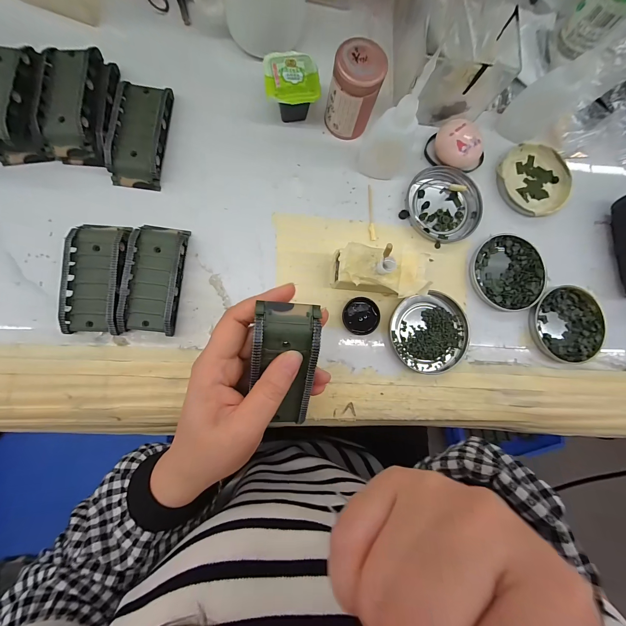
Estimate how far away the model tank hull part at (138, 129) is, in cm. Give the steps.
Opposite edges: (144, 86), (128, 187)
Actual size ≈ 9.6 cm
Size in pixels = √((144 - 128)² + (187 - 86)²) = 102 px
Focal length ≈ 280 px
Distance = focal length × actual size / size in pixels = 280 × 9.6 / 102 = 26.4 cm
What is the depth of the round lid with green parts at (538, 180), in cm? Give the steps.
Opposite edges: (496, 180), (572, 180)
Actual size ≈ 8.2 cm
Size in pixels = 572 - 496 = 76 px
Distance = focal length × actual size / size in pixels = 280 × 8.2 / 76 = 30.2 cm
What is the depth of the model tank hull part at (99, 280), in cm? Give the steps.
Opposite edges: (98, 225), (87, 332)
Actual size ≈ 9.3 cm
Size in pixels = √((98 - 87)² + (332 - 225)²) = 108 px
Distance = focal length × actual size / size in pixels = 280 × 9.3 / 108 = 24.1 cm
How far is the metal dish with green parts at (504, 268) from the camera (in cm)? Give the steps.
Opposite edges: (506, 234), (506, 312)
Actual size ≈ 8.0 cm
Size in pixels = 312 - 234 = 78 px
Distance = focal length × actual size / size in pixels = 280 × 8.0 / 78 = 28.7 cm
